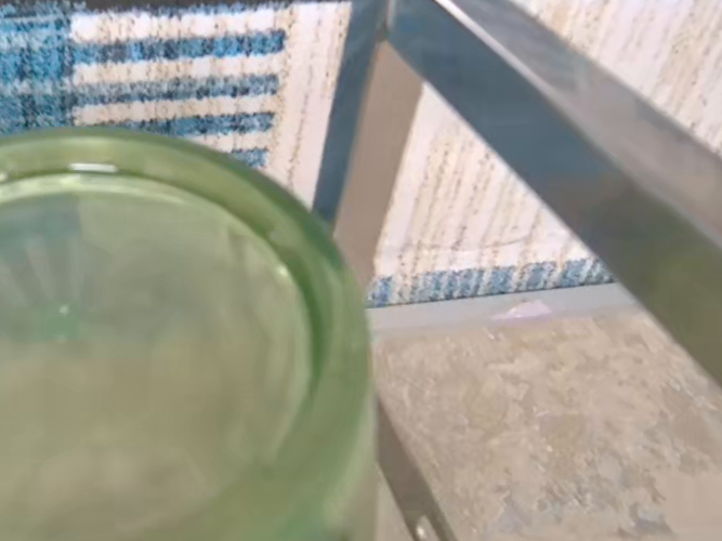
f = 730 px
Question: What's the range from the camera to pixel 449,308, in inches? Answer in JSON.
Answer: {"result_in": 12.6}

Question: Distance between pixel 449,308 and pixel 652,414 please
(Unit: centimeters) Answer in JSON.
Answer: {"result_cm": 7.5}

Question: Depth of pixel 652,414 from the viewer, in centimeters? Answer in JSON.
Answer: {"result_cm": 28.8}

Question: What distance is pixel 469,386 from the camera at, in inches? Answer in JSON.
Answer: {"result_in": 10.9}

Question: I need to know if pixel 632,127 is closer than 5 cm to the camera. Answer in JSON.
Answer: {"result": false}

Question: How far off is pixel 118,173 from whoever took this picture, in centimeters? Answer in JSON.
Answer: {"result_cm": 8.1}

